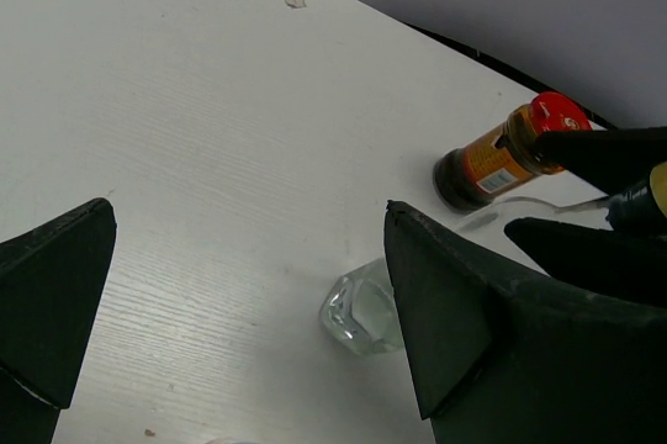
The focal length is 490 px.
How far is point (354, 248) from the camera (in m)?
0.431
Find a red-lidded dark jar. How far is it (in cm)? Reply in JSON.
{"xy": [502, 158], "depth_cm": 42.8}
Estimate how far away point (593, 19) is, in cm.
58.4
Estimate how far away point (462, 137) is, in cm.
54.9
